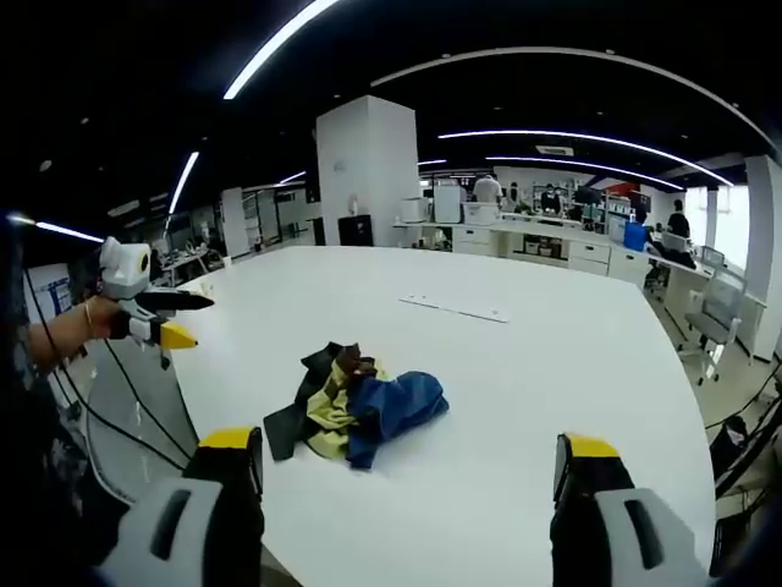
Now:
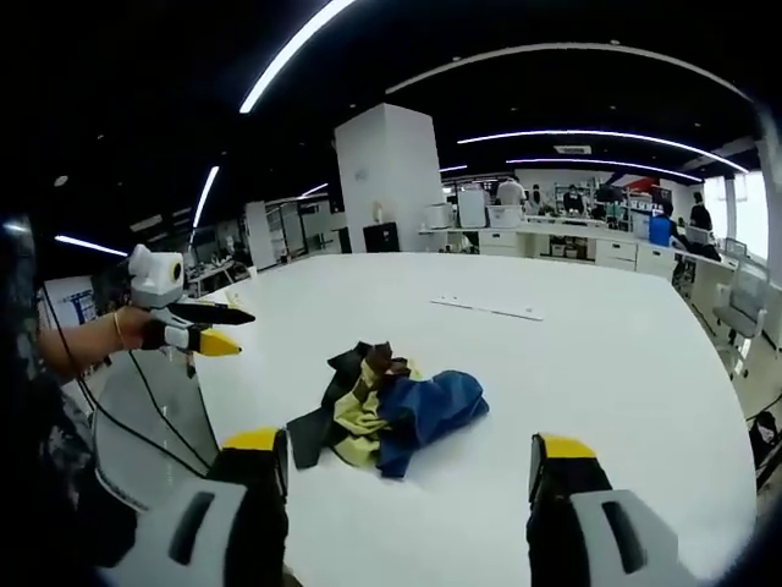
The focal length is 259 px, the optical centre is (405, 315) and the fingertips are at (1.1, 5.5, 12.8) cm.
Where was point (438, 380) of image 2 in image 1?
[401, 381]
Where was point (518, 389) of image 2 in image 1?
[479, 389]
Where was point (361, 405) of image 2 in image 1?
[331, 402]
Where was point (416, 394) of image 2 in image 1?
[381, 394]
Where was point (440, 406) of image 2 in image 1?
[402, 405]
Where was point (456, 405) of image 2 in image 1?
[416, 404]
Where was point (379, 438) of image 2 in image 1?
[348, 432]
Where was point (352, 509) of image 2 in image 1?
[325, 498]
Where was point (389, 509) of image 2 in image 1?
[358, 499]
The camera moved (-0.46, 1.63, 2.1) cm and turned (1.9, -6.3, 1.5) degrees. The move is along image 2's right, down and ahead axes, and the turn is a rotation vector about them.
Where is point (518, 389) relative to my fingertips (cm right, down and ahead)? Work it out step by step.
In image 1: (479, 389)
Lens distortion: too large to triangulate
Depth ≈ 31.8 cm
Right of the camera ≈ 15.5 cm
Down from the camera ≈ 10.1 cm
Offset = (right, down, depth) - fingertips = (15.5, 10.1, 31.8) - (1.1, 5.5, 12.8) = (14.4, 4.6, 19.0) cm
Would closing now pinch that exact spot? no
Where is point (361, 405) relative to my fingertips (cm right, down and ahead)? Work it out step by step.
In image 1: (331, 402)
Lens distortion: small
With the camera's turn undone = (331, 402) rotated by (-1.9, 6.3, -1.5) degrees = (363, 411)
Shift in y = 411 - 405 = 6 px, too small to triangulate
Depth ≈ 28.2 cm
Right of the camera ≈ -5.1 cm
Down from the camera ≈ 10.4 cm
Offset = (right, down, depth) - fingertips = (-5.1, 10.4, 28.2) - (1.1, 5.5, 12.8) = (-6.2, 4.9, 15.4) cm
Would closing now pinch that exact spot? no
